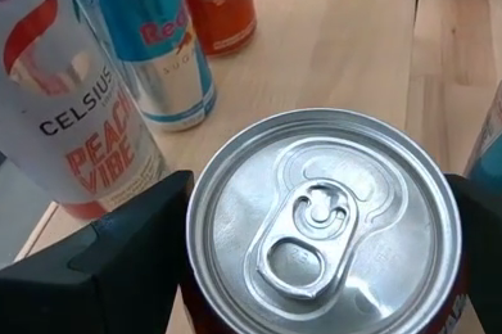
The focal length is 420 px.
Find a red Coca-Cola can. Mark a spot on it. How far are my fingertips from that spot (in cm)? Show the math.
Where the fingertips would meet: at (318, 190), depth ≈ 11.0 cm
Red Coca-Cola can: at (325, 225), depth ≈ 8.2 cm
Ahead = object depth − fingertip depth = 8.2 − 11.0 = -2.8 cm
Right of the fingertips ≈ -0.1 cm
Down from the fingertips ≈ 0.2 cm
Straight-line distance = √(ahead² + right² + down²) = √((-2.8)² + (-0.1)² + 0.2²) = 2.8 cm
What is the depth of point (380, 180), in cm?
8.9
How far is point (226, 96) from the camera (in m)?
0.29
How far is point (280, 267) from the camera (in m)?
0.08
